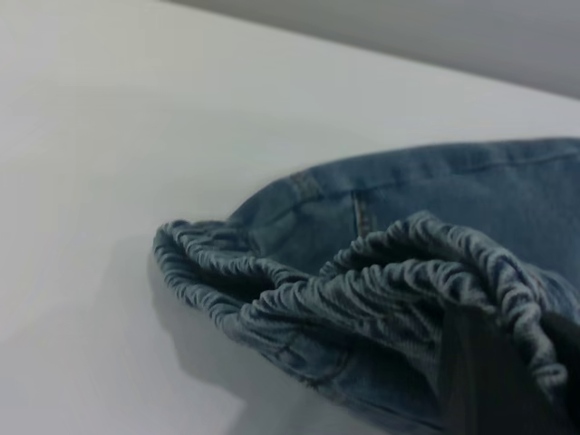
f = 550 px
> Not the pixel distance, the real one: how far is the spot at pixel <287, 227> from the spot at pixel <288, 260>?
2.0 cm
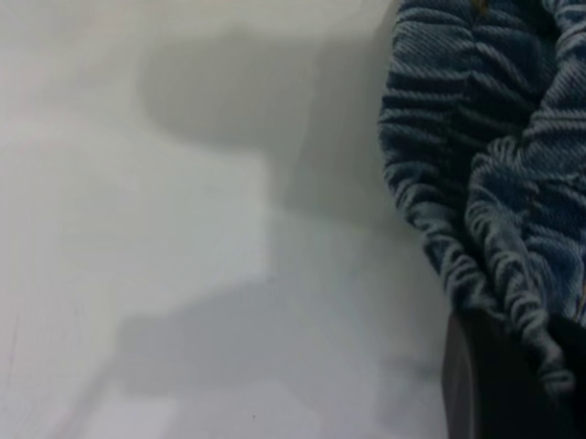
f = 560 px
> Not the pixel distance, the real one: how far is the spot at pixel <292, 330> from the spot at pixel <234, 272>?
2.5 cm
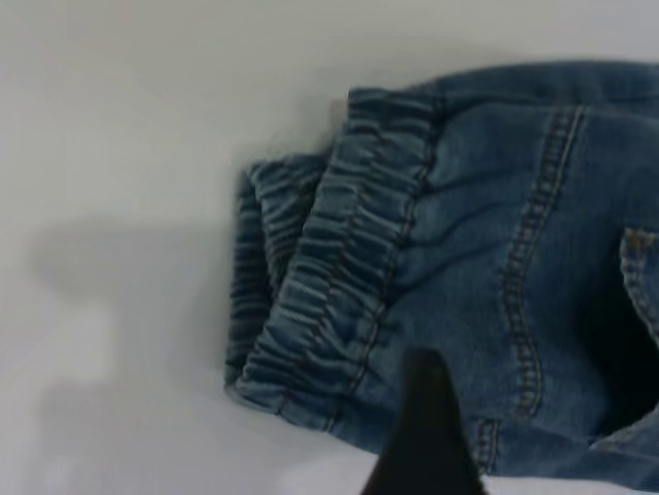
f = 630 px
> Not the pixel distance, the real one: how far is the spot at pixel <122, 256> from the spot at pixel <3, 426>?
7.9 cm
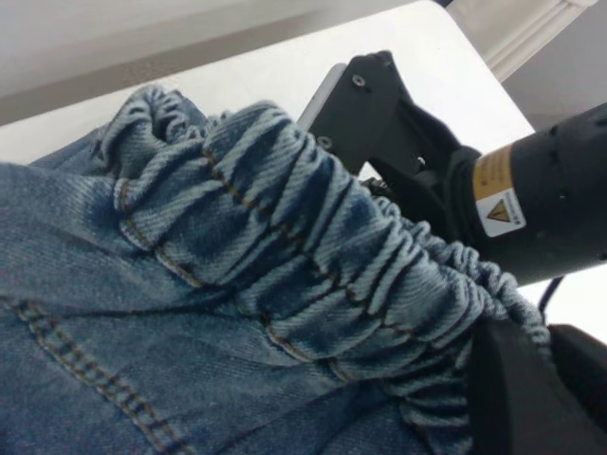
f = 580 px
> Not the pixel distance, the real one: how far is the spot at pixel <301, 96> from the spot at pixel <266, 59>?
4.0 cm
